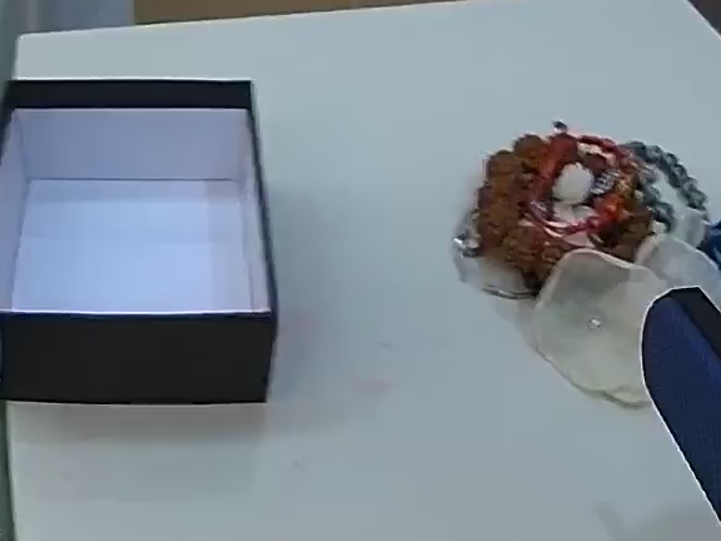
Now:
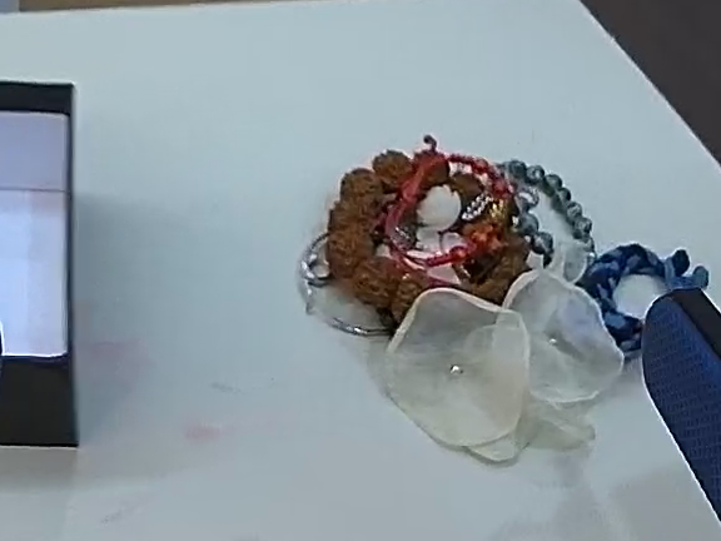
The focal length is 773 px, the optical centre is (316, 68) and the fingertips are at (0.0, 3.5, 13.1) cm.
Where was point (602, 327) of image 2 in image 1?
[720, 284]
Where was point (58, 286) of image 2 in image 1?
[247, 259]
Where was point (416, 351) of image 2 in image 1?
[560, 307]
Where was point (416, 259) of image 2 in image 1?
[555, 229]
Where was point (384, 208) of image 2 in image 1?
[525, 185]
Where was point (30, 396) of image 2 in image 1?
[233, 350]
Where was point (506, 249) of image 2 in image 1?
[633, 218]
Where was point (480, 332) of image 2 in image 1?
[615, 288]
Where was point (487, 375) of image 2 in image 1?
[623, 326]
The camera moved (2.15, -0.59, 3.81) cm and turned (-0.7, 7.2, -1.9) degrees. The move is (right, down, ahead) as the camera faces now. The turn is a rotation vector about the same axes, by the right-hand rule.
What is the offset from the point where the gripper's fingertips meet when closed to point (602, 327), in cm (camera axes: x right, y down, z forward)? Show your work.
Match in image 1: (720, 284)
Lens distortion: too large to triangulate
Estimated depth ≈ 27.1 cm
Right of the camera ≈ 11.0 cm
Down from the camera ≈ 10.0 cm
From the fingertips = (right, down, depth) - fingertips = (11.0, 10.0, 27.1) - (0.0, 3.5, 13.1) = (11.0, 6.5, 14.0) cm
Would closing now pinch that exact spot? no
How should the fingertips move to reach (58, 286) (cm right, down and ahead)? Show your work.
Match in image 1: (247, 259)
Lens distortion: too large to triangulate
Estimated depth ≈ 26.4 cm
Right of the camera ≈ -9.5 cm
Down from the camera ≈ 8.0 cm
From the fingertips = (right, down, depth) - fingertips = (-9.5, 8.0, 26.4) - (0.0, 3.5, 13.1) = (-9.5, 4.5, 13.3) cm
Would closing now pinch that exact spot? no
